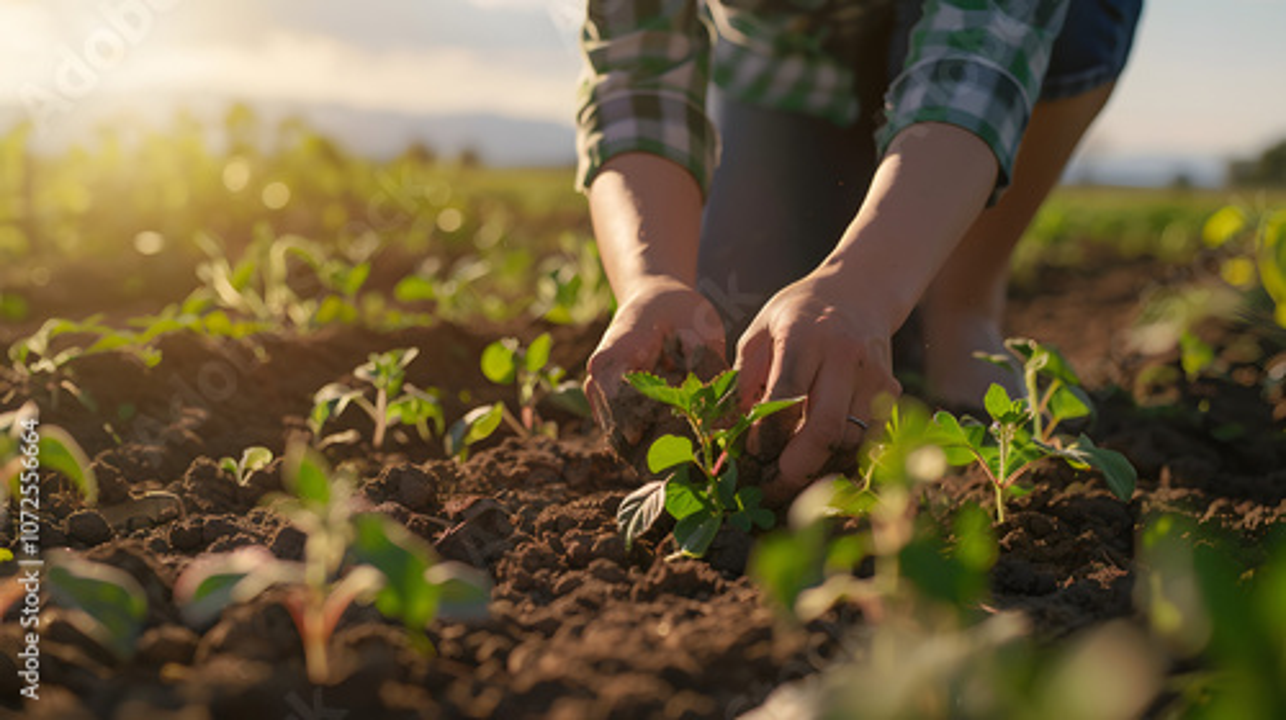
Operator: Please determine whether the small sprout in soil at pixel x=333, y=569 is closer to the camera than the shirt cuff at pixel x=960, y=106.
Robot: yes
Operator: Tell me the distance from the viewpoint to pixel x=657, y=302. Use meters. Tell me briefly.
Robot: Maybe 1.3 m.
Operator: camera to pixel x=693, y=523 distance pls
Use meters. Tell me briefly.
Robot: Looks like 1.2 m.
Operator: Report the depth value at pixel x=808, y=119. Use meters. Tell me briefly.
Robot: 1.8 m from the camera.
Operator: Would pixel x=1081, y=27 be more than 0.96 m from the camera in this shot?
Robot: yes
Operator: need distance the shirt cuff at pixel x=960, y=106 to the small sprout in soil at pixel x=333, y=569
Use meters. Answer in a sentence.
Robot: I'd say 0.6 m.
